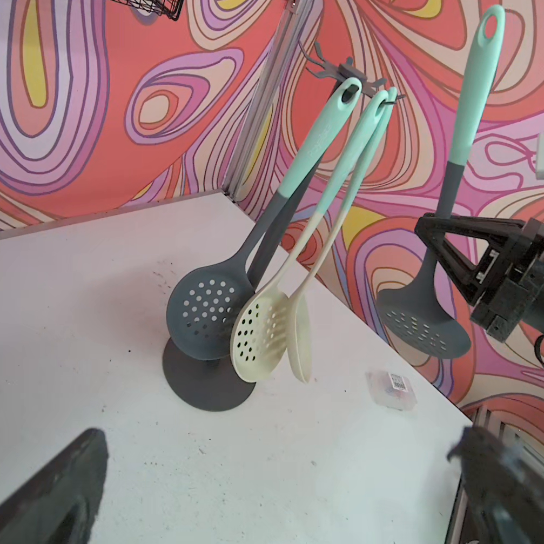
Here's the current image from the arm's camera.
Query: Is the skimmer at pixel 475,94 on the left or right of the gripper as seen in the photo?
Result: right
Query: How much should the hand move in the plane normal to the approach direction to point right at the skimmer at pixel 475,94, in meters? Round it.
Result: right 0.15 / up 0.06
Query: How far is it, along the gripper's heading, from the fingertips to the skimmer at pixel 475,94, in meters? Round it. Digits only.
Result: 0.24
